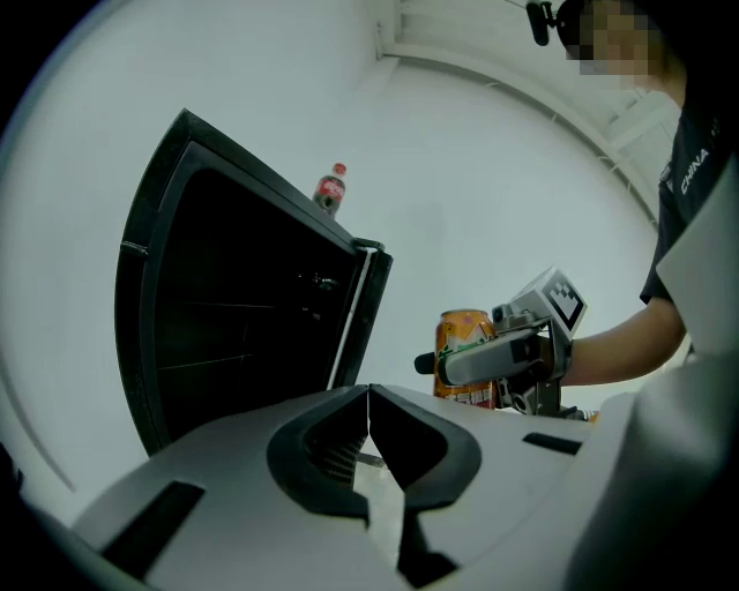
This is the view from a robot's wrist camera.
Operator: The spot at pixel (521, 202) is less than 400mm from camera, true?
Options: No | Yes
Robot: No
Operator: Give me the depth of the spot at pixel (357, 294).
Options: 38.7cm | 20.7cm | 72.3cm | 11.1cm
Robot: 38.7cm
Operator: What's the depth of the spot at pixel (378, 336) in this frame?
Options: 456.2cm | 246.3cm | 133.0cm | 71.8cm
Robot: 71.8cm
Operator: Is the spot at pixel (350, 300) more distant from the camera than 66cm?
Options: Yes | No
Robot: No
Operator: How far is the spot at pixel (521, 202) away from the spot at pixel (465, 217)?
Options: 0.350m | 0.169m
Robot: 0.350m
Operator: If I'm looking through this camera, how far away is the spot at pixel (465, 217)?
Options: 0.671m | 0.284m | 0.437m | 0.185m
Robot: 0.671m
